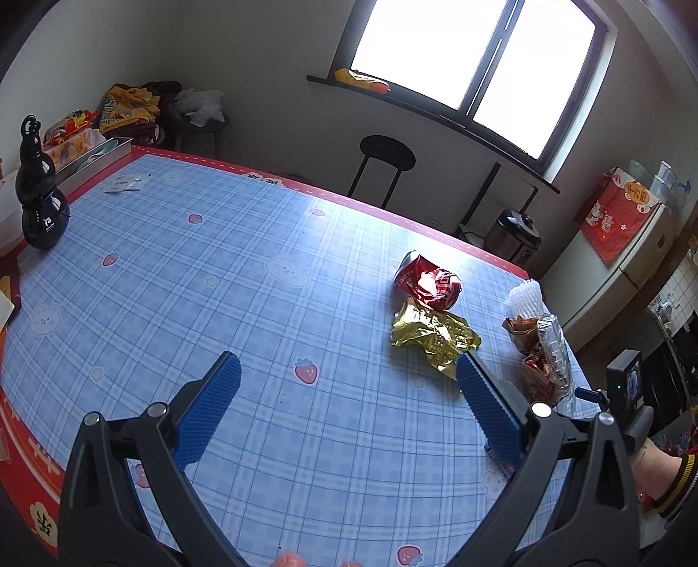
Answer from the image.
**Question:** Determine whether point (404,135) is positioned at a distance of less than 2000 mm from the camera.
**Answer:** Yes

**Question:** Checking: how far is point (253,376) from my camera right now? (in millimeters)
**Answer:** 250 mm

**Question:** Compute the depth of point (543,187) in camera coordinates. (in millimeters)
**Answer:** 1266 mm

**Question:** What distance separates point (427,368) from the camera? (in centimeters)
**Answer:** 32.2 cm

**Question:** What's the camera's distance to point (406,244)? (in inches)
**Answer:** 20.1 in

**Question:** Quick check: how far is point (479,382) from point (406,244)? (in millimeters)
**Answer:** 441 mm

